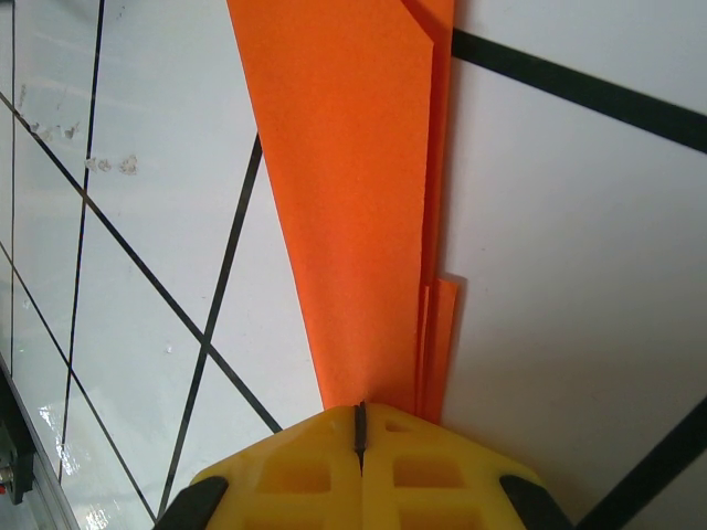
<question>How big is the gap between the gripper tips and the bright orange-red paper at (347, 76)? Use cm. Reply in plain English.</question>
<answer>7.2 cm in a straight line.</answer>
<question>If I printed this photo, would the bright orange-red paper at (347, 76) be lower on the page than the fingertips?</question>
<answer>No.</answer>
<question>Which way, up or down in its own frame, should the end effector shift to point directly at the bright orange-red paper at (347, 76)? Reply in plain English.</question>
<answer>The gripper should go up.</answer>
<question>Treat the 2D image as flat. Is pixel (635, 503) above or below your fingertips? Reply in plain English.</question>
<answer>In the 2D image, pixel (635, 503) is below the fingertips.</answer>
